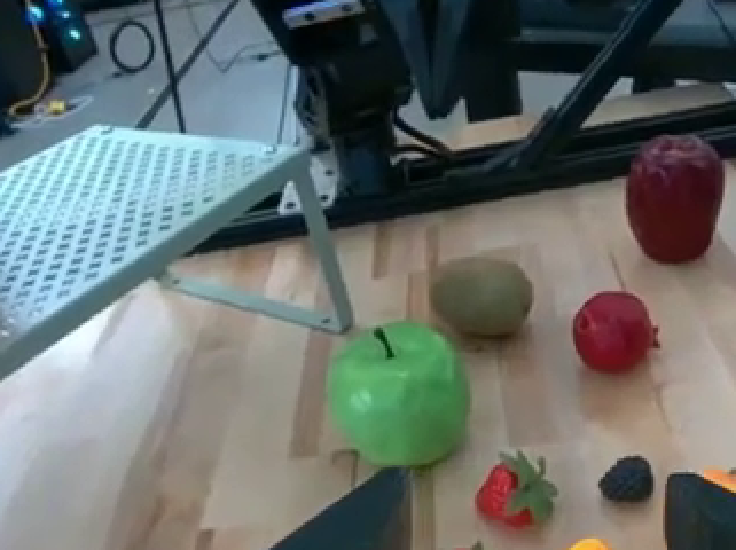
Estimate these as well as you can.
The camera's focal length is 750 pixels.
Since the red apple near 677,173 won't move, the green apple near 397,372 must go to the right in the image to meet it.
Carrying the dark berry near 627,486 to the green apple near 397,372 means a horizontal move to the left in the frame.
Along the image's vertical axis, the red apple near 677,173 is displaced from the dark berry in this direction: up.
